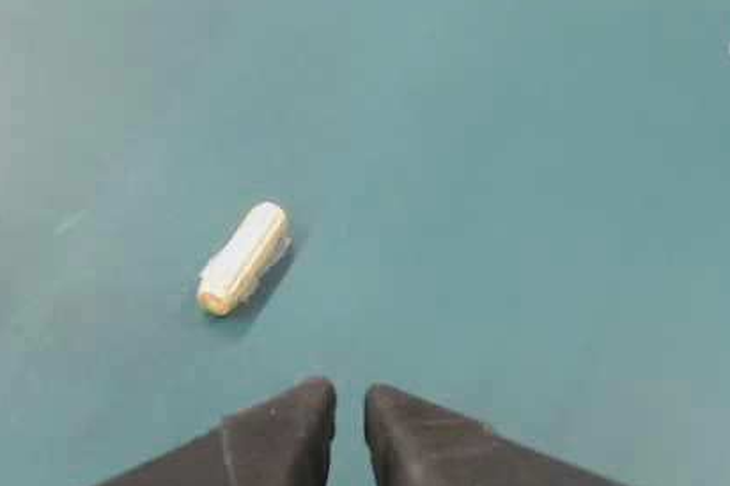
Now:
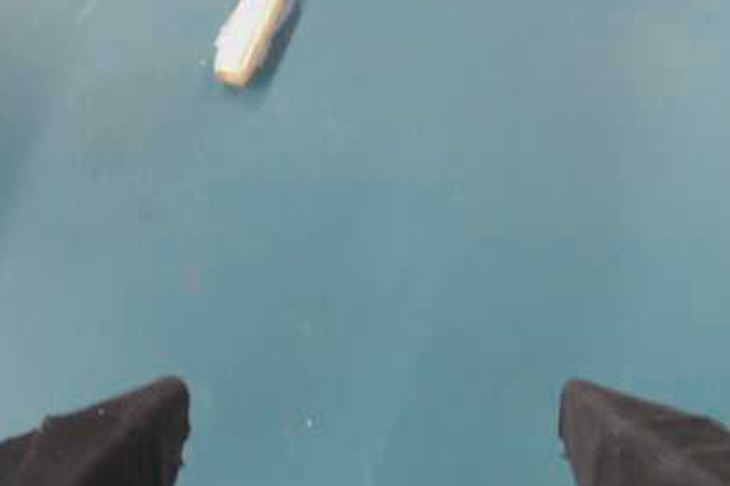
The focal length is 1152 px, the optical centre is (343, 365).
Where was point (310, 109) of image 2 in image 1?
[295, 348]
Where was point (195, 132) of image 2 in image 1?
[167, 354]
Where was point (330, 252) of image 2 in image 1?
hidden
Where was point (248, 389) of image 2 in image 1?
out of view
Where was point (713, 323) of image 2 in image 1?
out of view
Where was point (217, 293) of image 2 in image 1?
out of view
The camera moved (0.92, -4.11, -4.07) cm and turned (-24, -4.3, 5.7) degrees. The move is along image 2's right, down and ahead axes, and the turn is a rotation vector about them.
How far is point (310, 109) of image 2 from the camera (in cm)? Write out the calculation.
Same point in image 1: (295, 348)
Lens distortion: small
With the camera's turn undone = (295, 348) rotated by (24, 4.3, -5.7) degrees = (355, -167)
Parallax in y = -167 - 109 = -276 px
Pixels from centre = -167 - 365 = -532 px
Depth = (focal length × move down - pixels from centre × move ahead) / parallax = (1152 × (-4.11) - (-532) × (-4.07)) / (-276) = (-4734.72 - 2165.24) / (-276) = -6899.96 / (-276) = 25.0 cm
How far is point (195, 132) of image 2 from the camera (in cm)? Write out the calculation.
Same point in image 1: (167, 354)
Lens distortion: small
With the camera's turn undone = (167, 354) rotated by (24, 4.3, -5.7) degrees = (217, -142)
Parallax in y = -142 - 132 = -274 px
Pixels from centre = -142 - 365 = -507 px
Depth = (focal length × move down - pixels from centre × move ahead) / parallax = (1152 × (-4.11) - (-507) × (-4.07)) / (-274) = (-4734.72 - 2063.49) / (-274) = -6798.21 / (-274) = 24.8 cm
